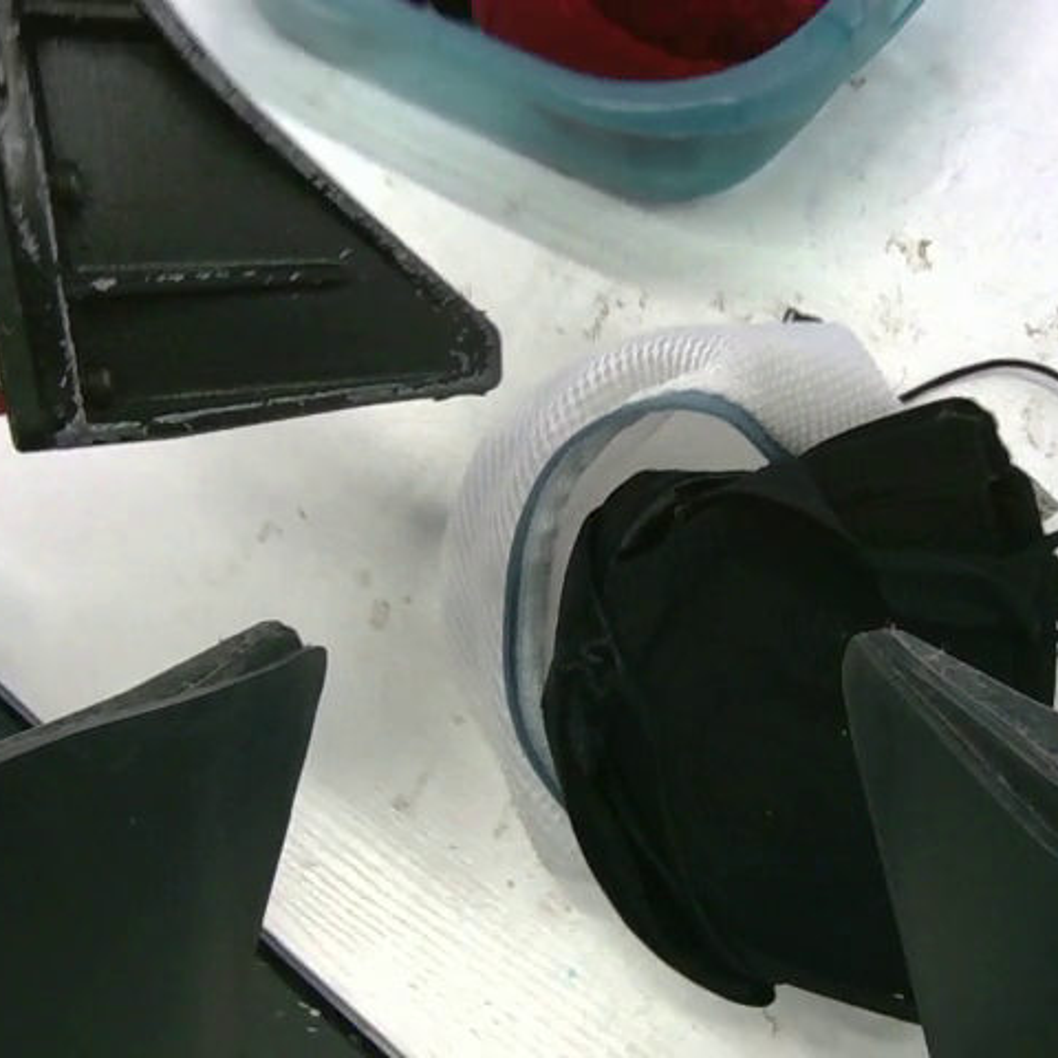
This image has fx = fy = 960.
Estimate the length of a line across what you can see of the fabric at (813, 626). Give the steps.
Physical span ≈ 15.6 cm
Opposite edges: (663, 957), (912, 409)
Apparent span = √((912 - 663)² + (957 - 409)²) = 602 px
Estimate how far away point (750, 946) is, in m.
0.237
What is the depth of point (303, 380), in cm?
17.3
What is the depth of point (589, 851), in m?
0.236
